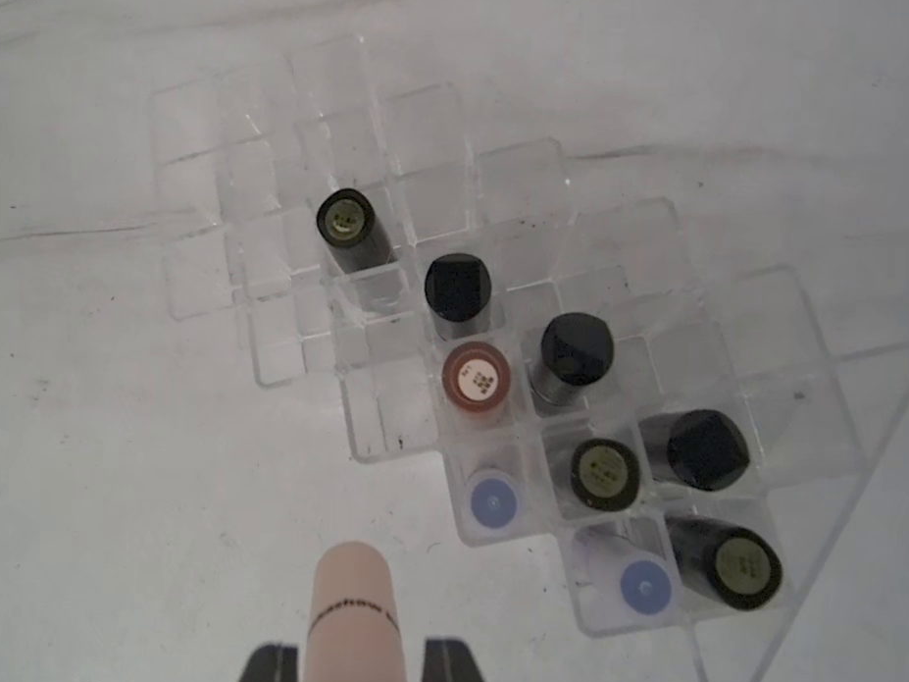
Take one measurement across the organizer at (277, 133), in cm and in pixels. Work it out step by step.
Actual span ≈ 32.8 cm
Edge pixels: (151, 121), (834, 544)
Apparent span = √((834 - 151)² + (544 - 121)²) = 803 px
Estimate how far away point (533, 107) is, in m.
0.288
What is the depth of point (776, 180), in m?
0.262
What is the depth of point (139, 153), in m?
0.322
